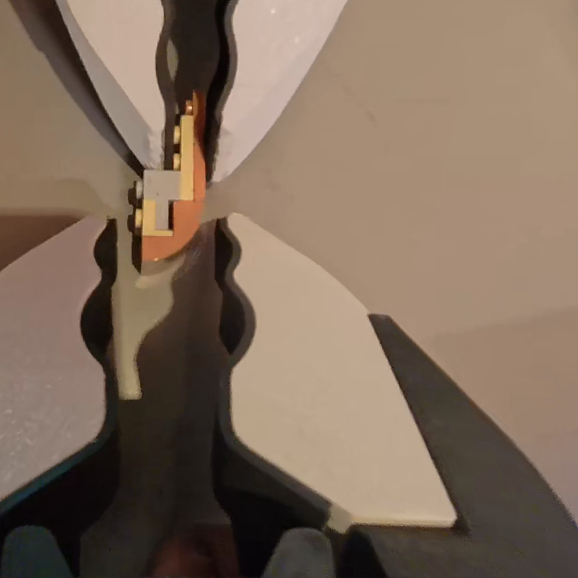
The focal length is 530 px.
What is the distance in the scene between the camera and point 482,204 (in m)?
0.184

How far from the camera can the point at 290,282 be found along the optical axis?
10.5 centimetres

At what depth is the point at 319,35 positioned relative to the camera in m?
0.119

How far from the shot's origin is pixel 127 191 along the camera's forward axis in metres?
0.144

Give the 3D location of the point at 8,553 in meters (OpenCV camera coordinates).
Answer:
(-0.031, 0.029, 0.054)

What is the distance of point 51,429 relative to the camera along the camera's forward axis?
0.223ft

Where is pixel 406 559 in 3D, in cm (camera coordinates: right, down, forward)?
(1.2, 3.0, 6.6)

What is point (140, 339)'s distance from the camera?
0.456 ft

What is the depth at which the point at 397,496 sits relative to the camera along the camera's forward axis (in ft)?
0.236

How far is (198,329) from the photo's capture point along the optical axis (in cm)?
14.5

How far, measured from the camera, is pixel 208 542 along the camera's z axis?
137 mm
